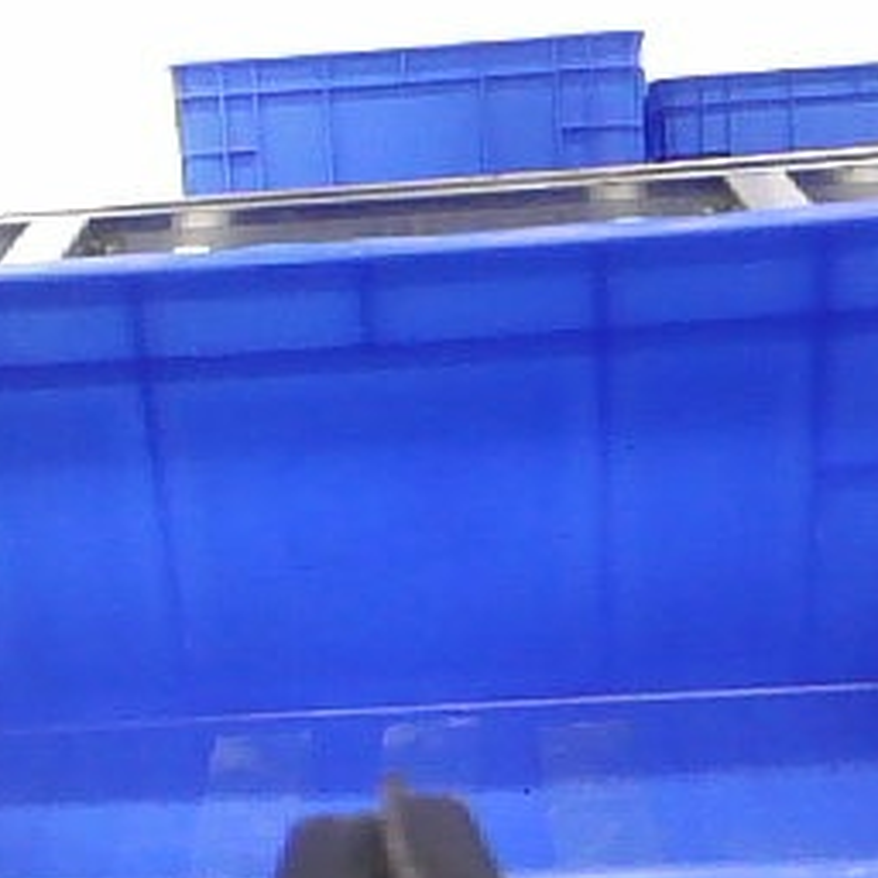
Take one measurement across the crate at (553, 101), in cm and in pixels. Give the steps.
True size ≈ 42.0 cm
Edge pixels: (180, 131), (642, 96)
Size in the image = √((642 − 180)² + (131 − 96)²) = 463 px
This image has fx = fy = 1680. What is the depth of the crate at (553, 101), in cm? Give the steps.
Distance = focal length × true size / size in the image = 1680 × 42.0 / 463 = 152.4 cm
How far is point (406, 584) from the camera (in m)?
0.537
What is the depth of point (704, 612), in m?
0.539
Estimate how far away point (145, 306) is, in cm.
50.5
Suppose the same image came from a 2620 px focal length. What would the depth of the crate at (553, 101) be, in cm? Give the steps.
Distance = focal length × true size / size in the image = 2620 × 42.0 / 463 = 237.7 cm
